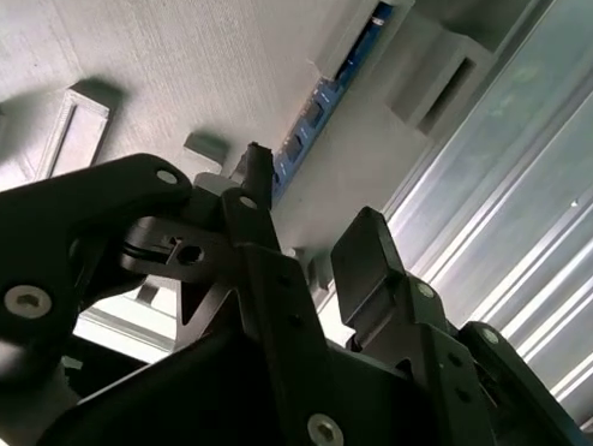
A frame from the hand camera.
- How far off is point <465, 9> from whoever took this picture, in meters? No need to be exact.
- 0.18 meters.
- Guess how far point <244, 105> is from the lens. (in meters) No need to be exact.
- 0.19 meters.
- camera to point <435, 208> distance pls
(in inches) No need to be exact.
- 9 inches.
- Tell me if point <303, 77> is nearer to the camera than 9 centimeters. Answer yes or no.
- No.
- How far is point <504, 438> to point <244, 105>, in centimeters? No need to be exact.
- 14 centimeters.
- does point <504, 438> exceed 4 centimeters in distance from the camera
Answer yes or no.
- Yes.
